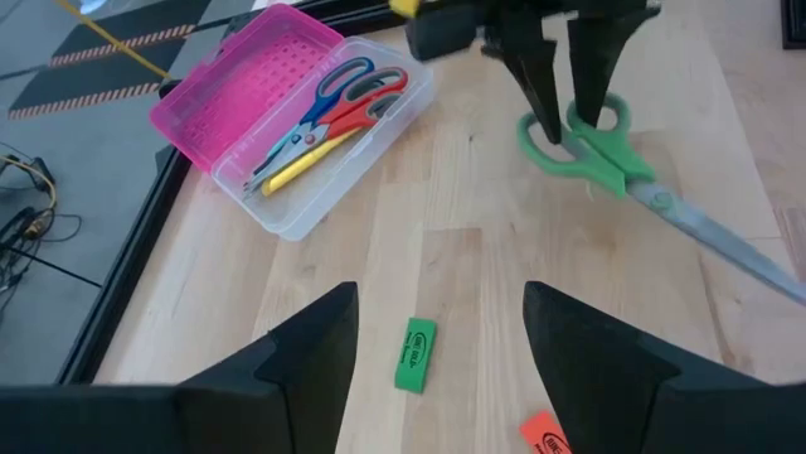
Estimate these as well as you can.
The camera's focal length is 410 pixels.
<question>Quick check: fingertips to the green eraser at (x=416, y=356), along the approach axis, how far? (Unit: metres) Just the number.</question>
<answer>0.138</answer>
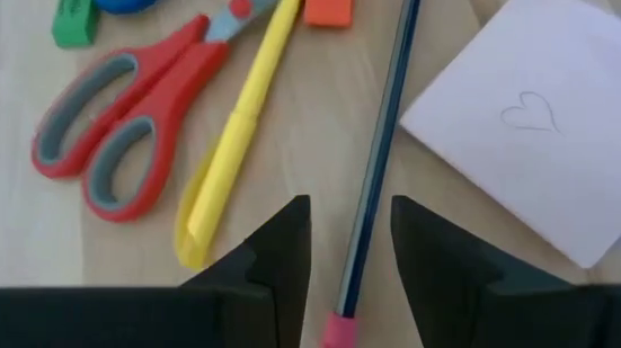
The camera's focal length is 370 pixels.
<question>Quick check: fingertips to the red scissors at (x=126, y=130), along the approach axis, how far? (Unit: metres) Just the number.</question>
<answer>0.055</answer>
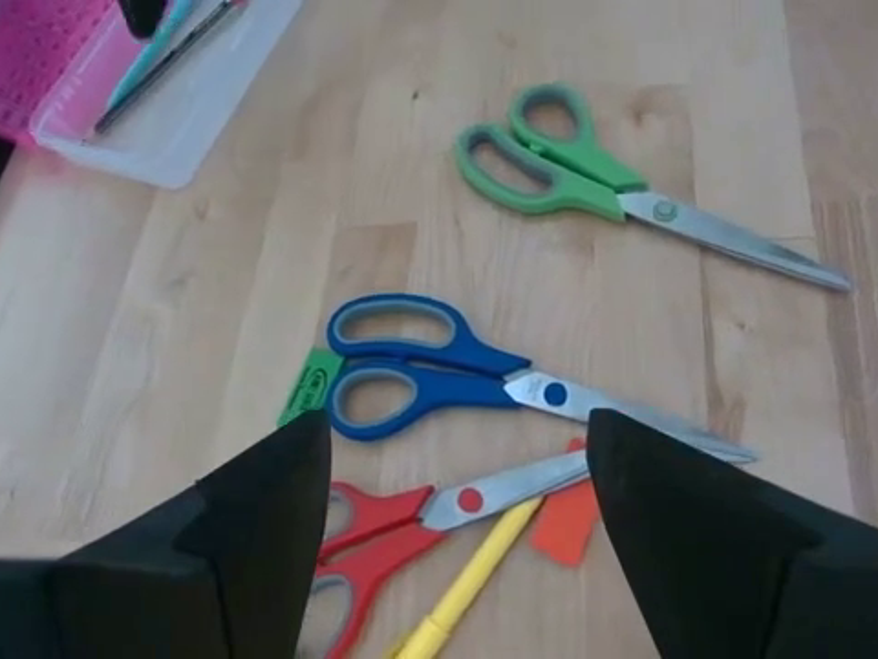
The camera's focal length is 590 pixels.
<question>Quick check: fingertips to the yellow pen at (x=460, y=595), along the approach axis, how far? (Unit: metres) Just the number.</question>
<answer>0.090</answer>
